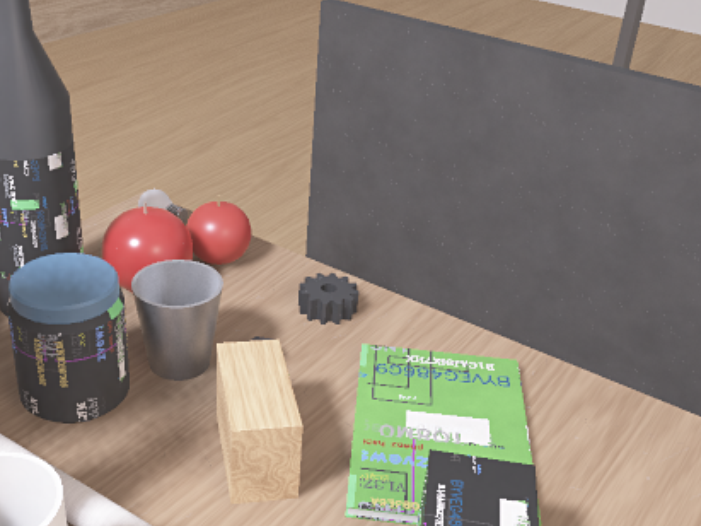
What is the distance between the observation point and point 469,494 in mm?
540

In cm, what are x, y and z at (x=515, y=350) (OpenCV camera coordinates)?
(13.9, 7.4, 79.2)

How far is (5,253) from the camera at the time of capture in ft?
2.42

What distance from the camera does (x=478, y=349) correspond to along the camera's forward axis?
2.592 feet

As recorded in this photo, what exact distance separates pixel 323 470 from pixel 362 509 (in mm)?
50

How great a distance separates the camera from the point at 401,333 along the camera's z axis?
0.80m

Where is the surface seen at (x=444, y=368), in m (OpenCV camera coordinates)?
(0.075, 0.084, 0.747)

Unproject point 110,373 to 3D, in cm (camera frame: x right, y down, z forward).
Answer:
(-17.3, 7.9, 65.8)

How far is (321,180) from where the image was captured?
129.7 cm

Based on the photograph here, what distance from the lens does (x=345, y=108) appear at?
48.30 inches

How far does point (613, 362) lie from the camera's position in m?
1.16

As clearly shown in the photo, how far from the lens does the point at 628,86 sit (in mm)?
1013

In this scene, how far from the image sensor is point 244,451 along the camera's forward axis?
59.0 cm
